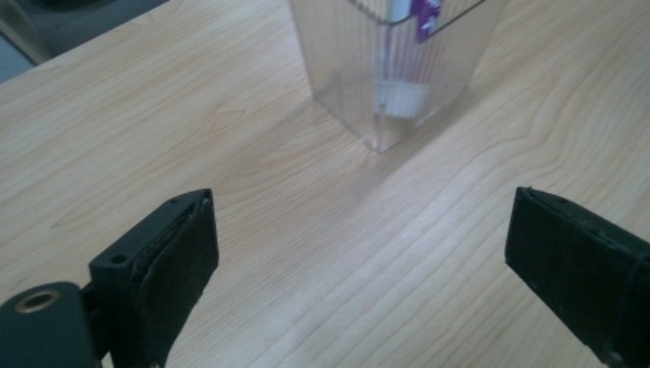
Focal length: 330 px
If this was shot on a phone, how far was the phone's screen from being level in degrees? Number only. 29
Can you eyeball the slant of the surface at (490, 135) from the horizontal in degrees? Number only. 0
